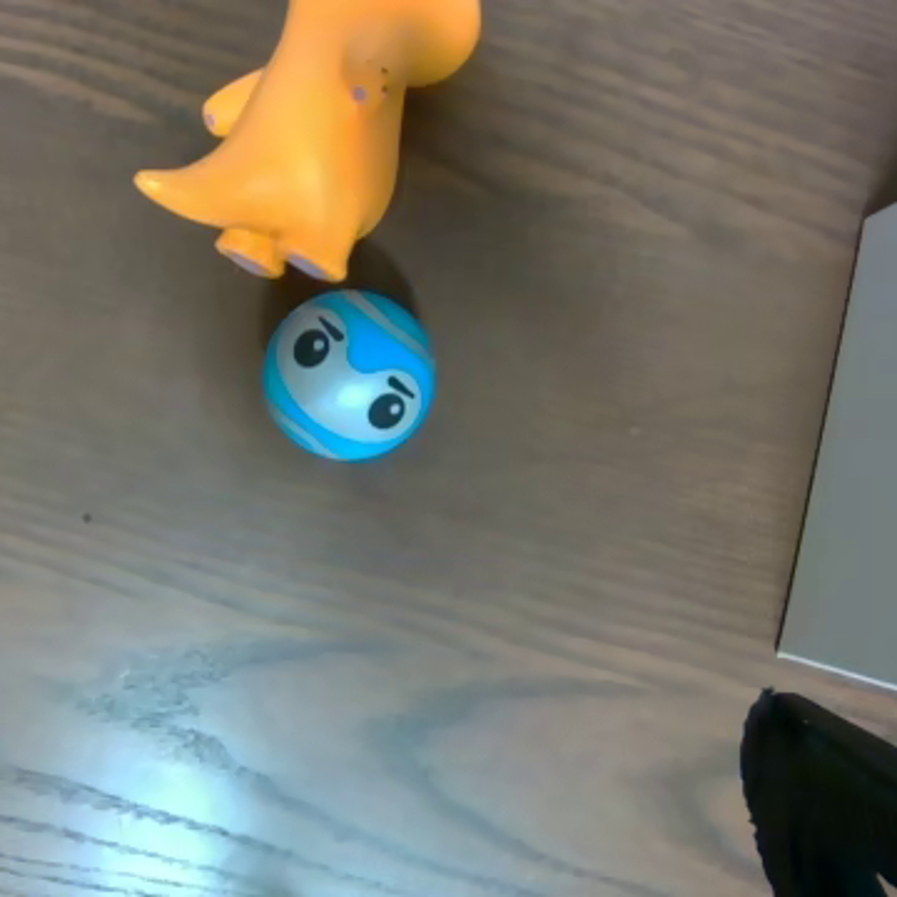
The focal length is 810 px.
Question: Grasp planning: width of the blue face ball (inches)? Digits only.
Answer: 2.2

